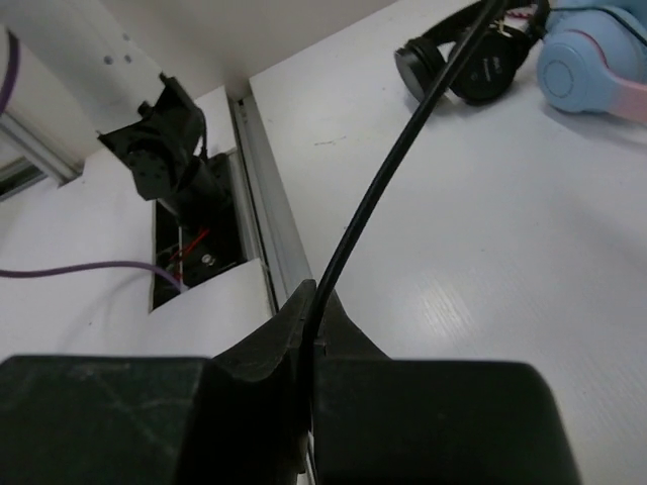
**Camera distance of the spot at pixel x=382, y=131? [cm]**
44.6cm

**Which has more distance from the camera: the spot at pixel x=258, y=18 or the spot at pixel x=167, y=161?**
the spot at pixel x=258, y=18

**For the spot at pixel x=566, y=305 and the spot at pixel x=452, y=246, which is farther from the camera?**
the spot at pixel x=452, y=246

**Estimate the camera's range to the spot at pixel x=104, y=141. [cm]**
34.2cm

